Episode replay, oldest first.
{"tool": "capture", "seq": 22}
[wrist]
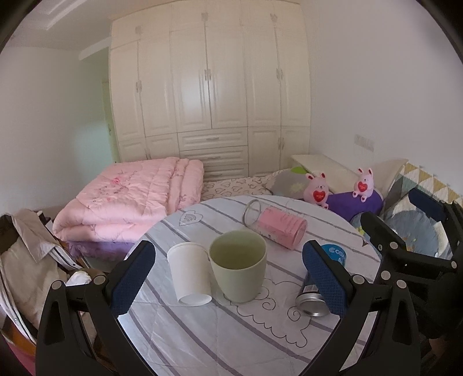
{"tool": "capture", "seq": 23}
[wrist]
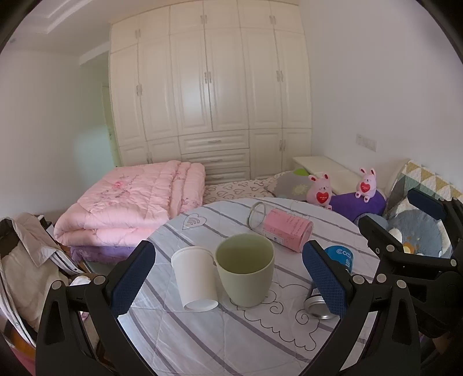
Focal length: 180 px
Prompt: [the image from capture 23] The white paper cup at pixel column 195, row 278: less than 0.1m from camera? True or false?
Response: false

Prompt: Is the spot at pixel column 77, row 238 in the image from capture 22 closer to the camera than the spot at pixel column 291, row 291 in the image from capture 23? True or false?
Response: false

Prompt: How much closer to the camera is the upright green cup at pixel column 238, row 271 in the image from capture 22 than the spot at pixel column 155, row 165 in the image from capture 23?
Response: 1.281m

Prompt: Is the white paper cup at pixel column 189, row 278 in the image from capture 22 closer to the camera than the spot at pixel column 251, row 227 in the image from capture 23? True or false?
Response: true

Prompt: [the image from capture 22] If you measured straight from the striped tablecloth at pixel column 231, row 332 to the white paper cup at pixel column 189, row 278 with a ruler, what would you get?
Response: approximately 0.104m

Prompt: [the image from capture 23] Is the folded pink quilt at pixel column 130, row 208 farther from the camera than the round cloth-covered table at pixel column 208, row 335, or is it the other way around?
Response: the folded pink quilt

